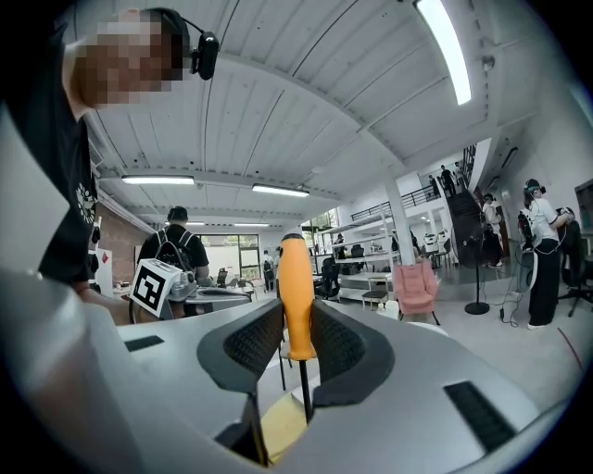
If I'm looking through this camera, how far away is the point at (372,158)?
2.37 m.
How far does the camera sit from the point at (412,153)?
2.11 m.
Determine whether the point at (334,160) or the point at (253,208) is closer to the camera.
The point at (334,160).
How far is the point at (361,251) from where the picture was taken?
4.33 m.
